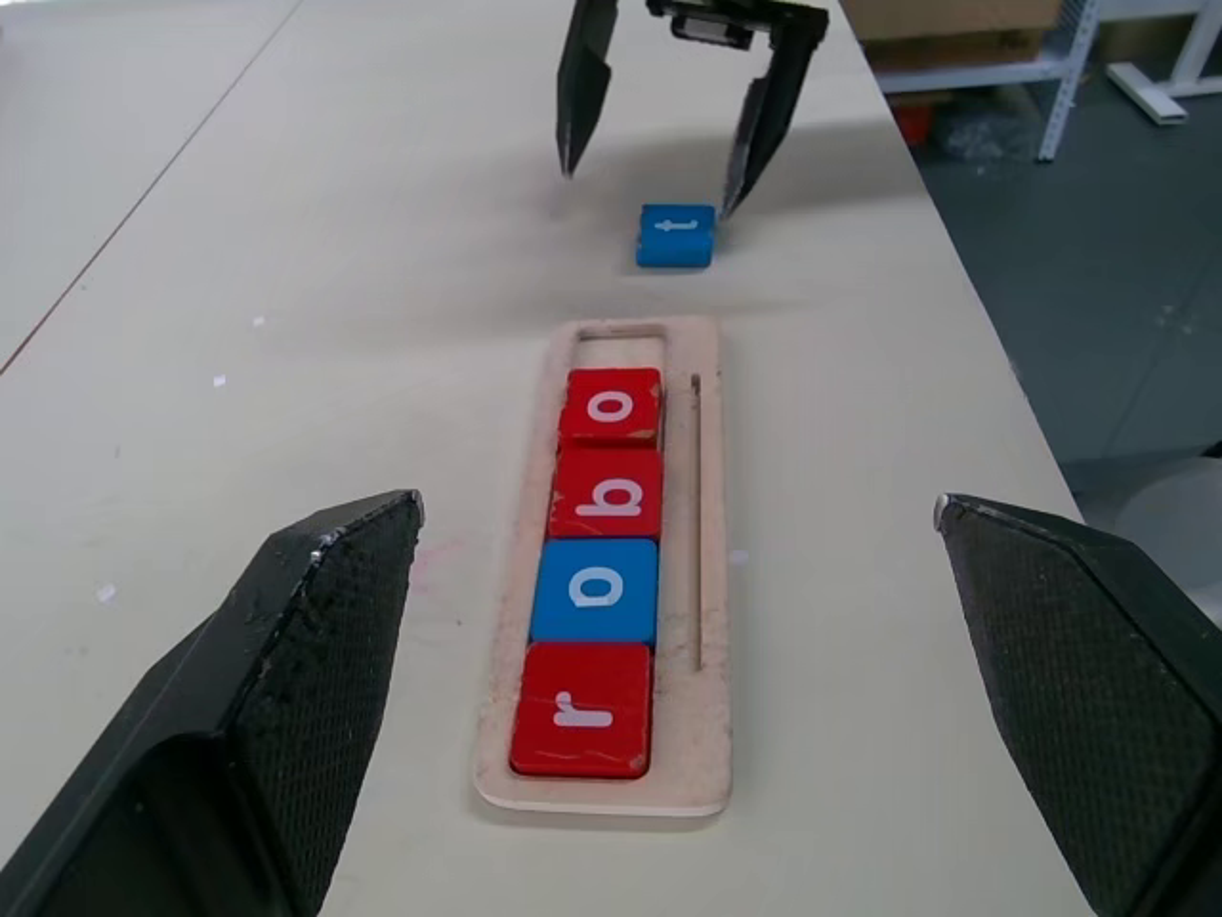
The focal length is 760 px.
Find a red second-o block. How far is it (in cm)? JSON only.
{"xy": [608, 488], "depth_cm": 21.3}
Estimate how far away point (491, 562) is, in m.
0.206
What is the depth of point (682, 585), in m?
0.195
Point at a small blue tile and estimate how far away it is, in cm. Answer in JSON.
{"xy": [608, 574], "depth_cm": 19.6}
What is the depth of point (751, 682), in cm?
17.9
